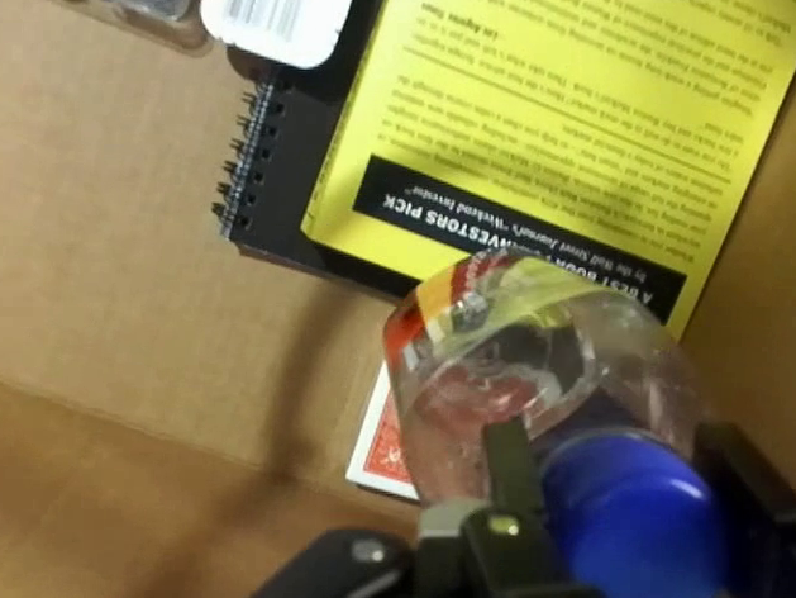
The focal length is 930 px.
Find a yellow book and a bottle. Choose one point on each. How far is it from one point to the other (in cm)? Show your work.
Yellow book: pixel (580, 63), depth ≈ 31.0 cm
Bottle: pixel (568, 383), depth ≈ 18.6 cm
Gap across the image ≈ 11.1 cm
Depth gap = 31.0 − 18.6 = 12.4 cm
Distance = √(gap across the image² + depth gap²) = √(11.1² + 12.4²) = 16.6 cm
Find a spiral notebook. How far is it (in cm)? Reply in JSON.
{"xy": [292, 108], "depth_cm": 32.9}
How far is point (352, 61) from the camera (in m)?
0.324
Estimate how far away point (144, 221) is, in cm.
34.5
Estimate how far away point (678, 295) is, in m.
0.335
